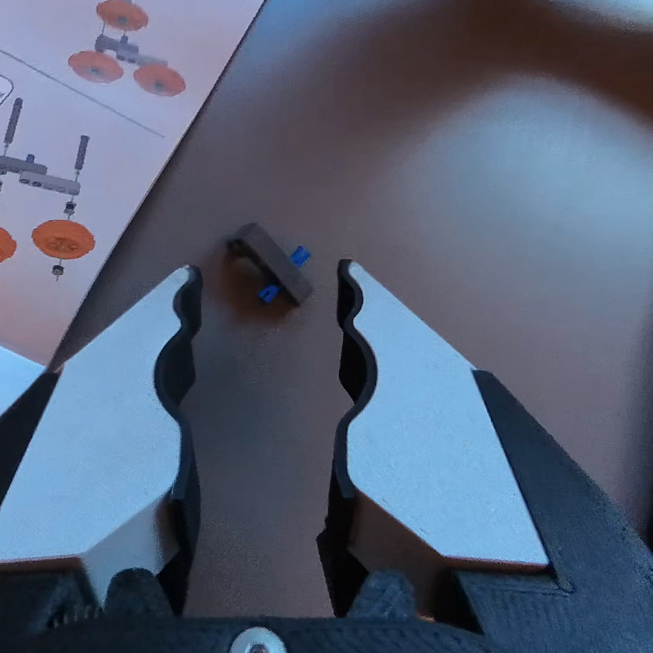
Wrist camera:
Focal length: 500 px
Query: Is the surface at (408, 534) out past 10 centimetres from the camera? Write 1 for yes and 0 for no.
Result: 0
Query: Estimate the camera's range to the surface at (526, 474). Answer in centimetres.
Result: 7.8 centimetres
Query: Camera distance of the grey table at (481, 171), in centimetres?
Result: 20.9 centimetres
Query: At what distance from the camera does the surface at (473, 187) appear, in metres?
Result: 0.206 metres
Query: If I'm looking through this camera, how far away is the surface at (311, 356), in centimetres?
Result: 16.9 centimetres
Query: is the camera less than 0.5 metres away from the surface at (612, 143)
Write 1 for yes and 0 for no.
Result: 1
